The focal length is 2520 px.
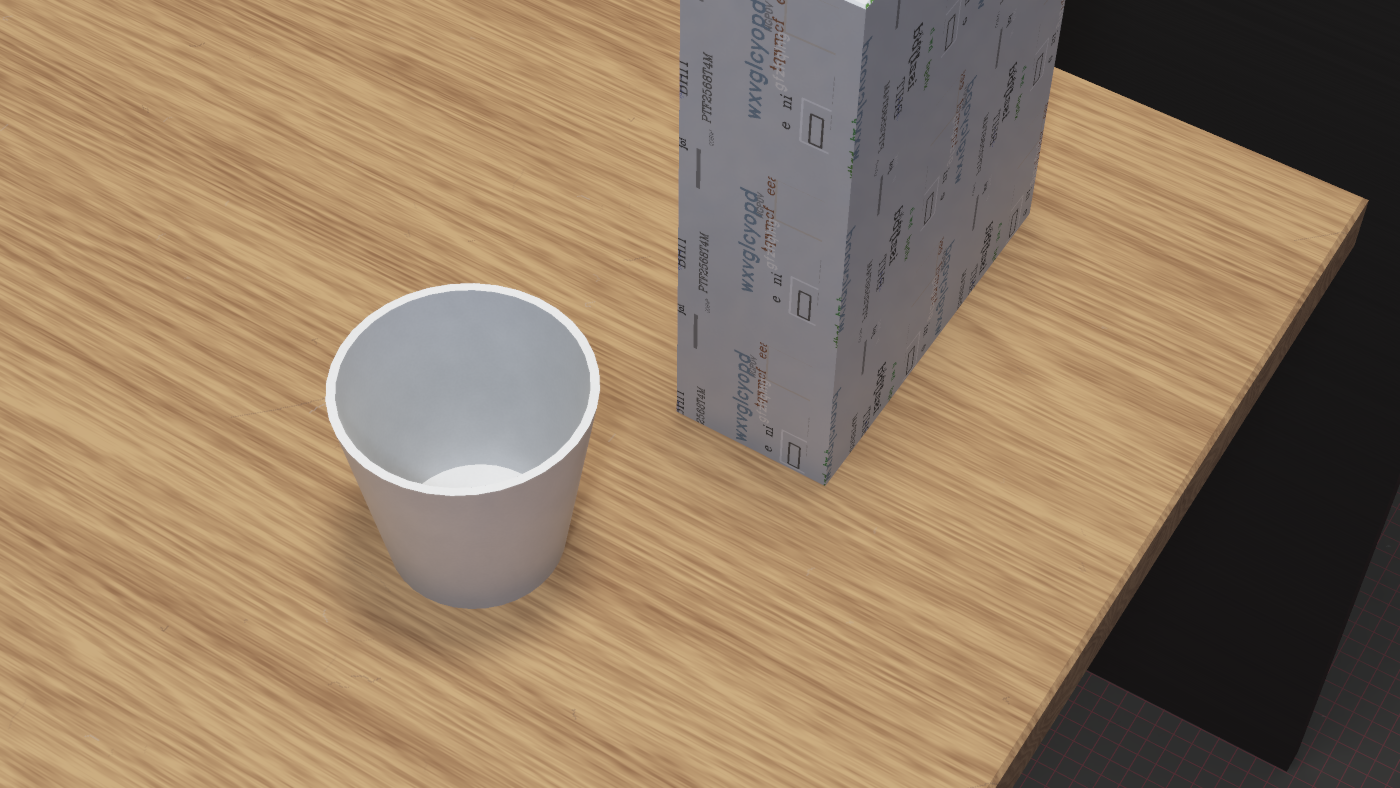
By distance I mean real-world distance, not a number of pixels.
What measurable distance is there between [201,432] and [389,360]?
98mm

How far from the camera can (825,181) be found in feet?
2.527

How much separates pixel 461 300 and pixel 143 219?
0.613ft

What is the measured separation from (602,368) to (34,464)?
0.669 feet

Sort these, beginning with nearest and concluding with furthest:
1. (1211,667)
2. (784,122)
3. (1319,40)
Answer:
(784,122), (1319,40), (1211,667)

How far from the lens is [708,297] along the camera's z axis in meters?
0.845

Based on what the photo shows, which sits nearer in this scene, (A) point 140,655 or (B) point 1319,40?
(A) point 140,655

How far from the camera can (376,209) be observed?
965 millimetres

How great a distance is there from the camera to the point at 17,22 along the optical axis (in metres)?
1.028

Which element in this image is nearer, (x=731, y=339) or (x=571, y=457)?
(x=571, y=457)

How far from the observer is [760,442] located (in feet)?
2.910

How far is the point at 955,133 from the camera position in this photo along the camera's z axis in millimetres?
836

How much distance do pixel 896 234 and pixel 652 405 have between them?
12.7 centimetres

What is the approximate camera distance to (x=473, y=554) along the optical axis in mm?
814

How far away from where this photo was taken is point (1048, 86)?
0.911m

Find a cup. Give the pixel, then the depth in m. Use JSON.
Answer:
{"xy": [463, 426], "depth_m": 0.871}

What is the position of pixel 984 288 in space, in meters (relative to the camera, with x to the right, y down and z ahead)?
(0.107, -0.040, 0.943)

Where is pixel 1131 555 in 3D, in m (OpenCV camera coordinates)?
(0.149, 0.056, 0.867)
